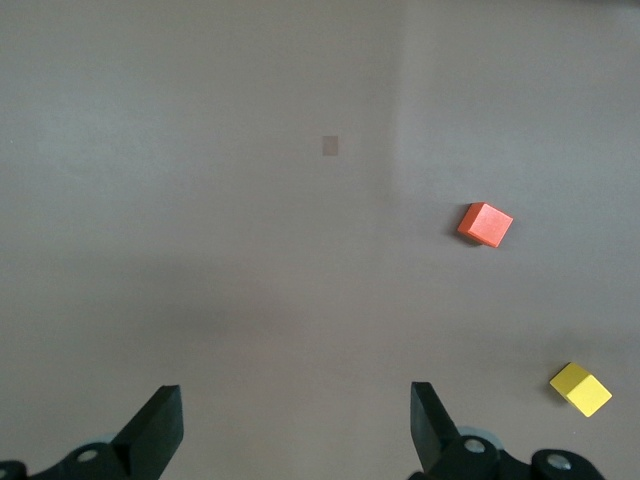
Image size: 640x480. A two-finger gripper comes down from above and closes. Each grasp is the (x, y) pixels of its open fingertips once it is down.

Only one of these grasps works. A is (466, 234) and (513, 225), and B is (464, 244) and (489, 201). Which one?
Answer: B

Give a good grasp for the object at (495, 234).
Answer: [[466, 245], [496, 204]]

